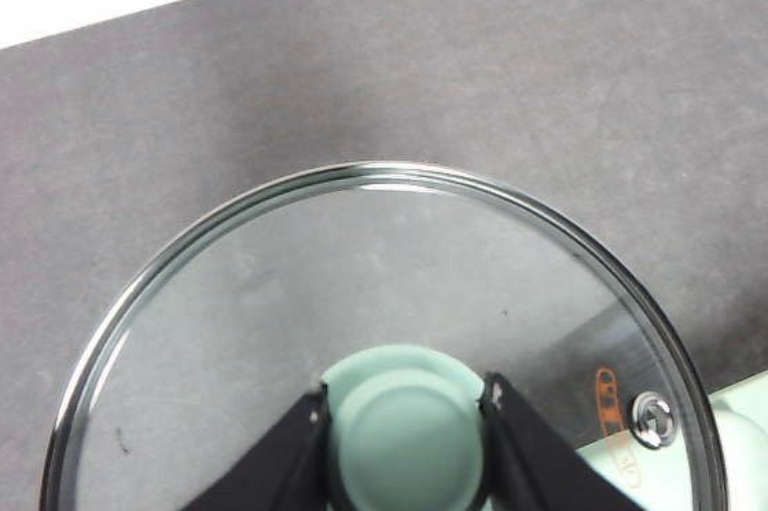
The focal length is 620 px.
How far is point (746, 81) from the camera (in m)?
0.445
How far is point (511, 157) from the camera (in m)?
0.418
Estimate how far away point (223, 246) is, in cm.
15.7
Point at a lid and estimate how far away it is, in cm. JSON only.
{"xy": [269, 326], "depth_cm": 36.0}
